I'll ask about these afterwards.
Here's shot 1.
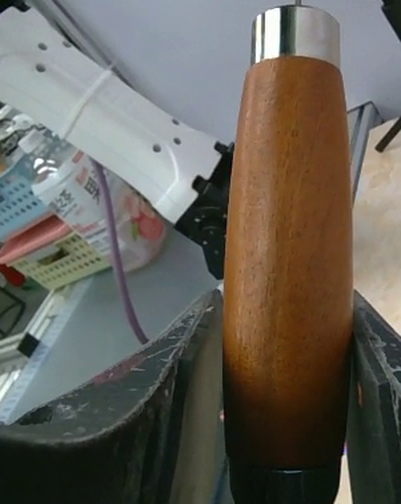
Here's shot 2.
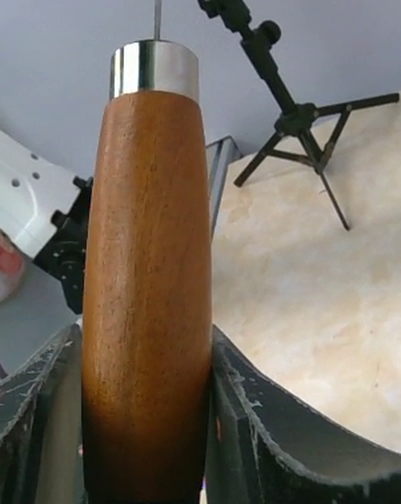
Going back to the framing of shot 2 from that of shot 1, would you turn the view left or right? right
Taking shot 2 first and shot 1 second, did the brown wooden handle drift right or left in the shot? right
